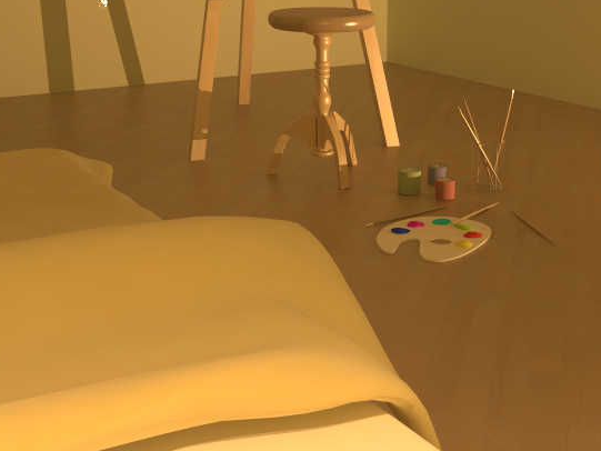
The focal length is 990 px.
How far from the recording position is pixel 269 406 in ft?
3.05

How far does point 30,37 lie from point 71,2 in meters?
0.26

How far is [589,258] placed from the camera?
2521mm

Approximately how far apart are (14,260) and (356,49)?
468 centimetres

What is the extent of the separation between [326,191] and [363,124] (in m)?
1.02

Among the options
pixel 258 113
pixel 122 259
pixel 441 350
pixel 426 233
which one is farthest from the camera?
pixel 258 113

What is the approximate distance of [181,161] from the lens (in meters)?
3.53

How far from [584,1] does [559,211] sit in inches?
71.2

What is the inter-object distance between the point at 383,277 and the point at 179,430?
1.48 metres

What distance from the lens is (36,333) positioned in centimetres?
108

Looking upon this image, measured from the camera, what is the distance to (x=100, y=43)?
4.89 meters

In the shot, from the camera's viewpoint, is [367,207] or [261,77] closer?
[367,207]

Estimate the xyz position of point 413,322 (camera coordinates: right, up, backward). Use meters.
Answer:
(0.25, -0.21, -2.15)

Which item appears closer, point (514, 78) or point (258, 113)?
point (258, 113)

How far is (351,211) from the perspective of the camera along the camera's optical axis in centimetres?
293

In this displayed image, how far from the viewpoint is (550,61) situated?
181 inches

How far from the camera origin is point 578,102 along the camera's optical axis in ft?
14.7

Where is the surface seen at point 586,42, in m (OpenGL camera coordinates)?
(1.30, 0.83, -4.38)

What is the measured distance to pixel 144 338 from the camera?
3.56 feet

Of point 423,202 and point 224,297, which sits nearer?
point 224,297

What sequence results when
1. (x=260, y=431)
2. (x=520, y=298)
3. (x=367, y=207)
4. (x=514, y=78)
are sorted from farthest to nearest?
(x=514, y=78), (x=367, y=207), (x=520, y=298), (x=260, y=431)

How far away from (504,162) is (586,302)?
129 centimetres

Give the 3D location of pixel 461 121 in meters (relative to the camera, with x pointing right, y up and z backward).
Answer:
(0.69, 0.44, -4.14)
